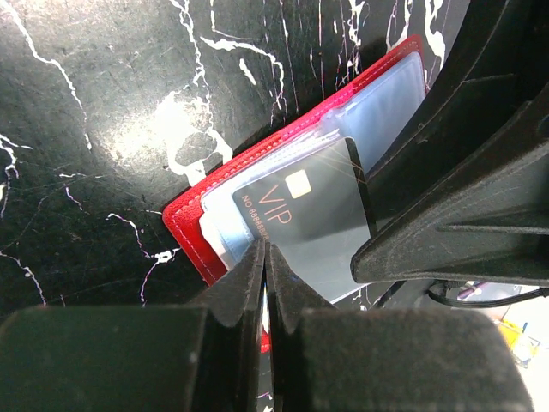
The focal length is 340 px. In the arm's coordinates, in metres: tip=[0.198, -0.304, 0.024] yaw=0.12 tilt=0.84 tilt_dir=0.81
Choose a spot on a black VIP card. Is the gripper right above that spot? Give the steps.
Black VIP card: pixel (313, 199)
Where the gripper would land: (250, 241)
Gap right in the picture ≈ 0.017 m
Gap up in the picture ≈ 0.023 m
Picture right, in the arm's axes = (cos(yaw), sin(yaw)) = (cos(0.12), sin(0.12)) = (0.993, 0.120)
Picture up, in the arm's axes = (-sin(yaw), cos(yaw)) = (-0.120, 0.993)
Move = gap right · picture right + gap up · picture up = 0.017 · (0.993, 0.120) + 0.023 · (-0.120, 0.993) = (0.014, 0.025) m
New position = tip + move = (0.198, -0.304) + (0.014, 0.025) = (0.212, -0.279) m
Length of the move = √(0.014² + 0.025²) = 0.029 m
Lined up (within 0.02 m)? 0.029 ≥ 0.02, so no
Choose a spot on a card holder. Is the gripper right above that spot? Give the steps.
Card holder: pixel (338, 118)
Where the gripper would land: (250, 241)
Gap right in the picture ≈ 0.036 m
Gap up in the picture ≈ 0.055 m
Picture right, in the arm's axes = (cos(yaw), sin(yaw)) = (cos(0.12), sin(0.12)) = (0.993, 0.120)
Picture up, in the arm's axes = (-sin(yaw), cos(yaw)) = (-0.120, 0.993)
Move = gap right · picture right + gap up · picture up = 0.036 · (0.993, 0.120) + 0.055 · (-0.120, 0.993) = (0.029, 0.059) m
New position = tip + move = (0.198, -0.304) + (0.029, 0.059) = (0.227, -0.245) m
Length of the move = √(0.029² + 0.059²) = 0.066 m
Lined up (within 0.02 m)? 0.066 ≥ 0.02, so no
